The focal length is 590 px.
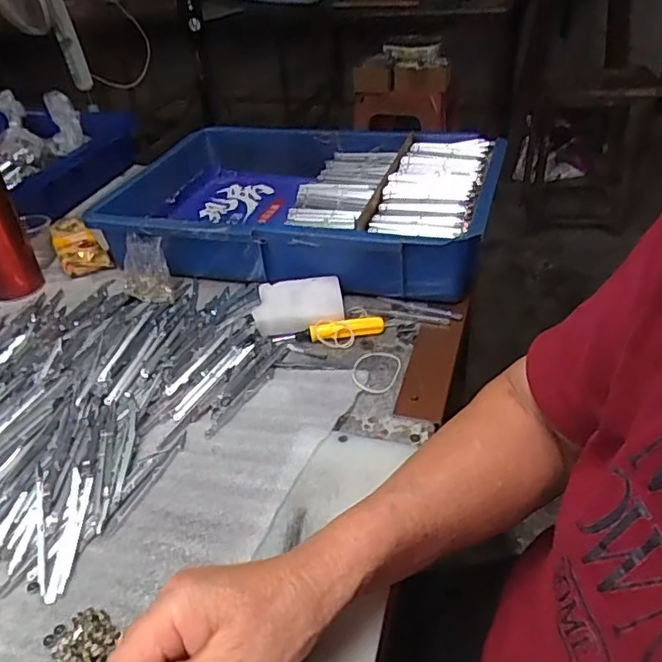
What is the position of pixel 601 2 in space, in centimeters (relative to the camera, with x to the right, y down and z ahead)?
(78.1, -94.9, 169.2)

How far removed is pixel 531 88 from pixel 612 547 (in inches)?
69.51

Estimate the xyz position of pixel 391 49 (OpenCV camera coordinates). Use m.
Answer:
(0.154, -0.716, 1.489)

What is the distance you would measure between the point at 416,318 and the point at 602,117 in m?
1.640

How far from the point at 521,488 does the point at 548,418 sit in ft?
0.142

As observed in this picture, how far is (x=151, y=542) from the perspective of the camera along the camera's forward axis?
0.382 m

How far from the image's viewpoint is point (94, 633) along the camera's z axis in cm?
33.4

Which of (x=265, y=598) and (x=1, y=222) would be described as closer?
(x=265, y=598)

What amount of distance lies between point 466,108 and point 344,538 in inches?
62.64

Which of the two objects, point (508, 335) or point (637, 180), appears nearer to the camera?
point (508, 335)

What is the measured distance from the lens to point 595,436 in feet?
0.957

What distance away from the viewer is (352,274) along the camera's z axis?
57.0cm

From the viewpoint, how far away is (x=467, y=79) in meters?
1.591

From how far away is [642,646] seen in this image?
0.758ft

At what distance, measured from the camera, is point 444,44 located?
1503mm

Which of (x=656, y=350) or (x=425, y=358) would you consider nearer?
(x=656, y=350)

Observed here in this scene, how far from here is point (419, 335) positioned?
1.745ft

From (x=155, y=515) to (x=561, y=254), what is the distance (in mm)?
1483

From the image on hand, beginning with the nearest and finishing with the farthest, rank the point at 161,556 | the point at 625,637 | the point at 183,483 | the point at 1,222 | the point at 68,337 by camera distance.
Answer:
the point at 625,637, the point at 161,556, the point at 183,483, the point at 68,337, the point at 1,222

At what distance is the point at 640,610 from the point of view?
234 mm

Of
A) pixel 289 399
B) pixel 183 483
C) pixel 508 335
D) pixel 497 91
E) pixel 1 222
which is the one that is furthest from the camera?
pixel 497 91

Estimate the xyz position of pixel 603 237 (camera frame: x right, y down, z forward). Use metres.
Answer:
(0.766, -0.262, 1.644)

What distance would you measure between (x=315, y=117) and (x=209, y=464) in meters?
1.896
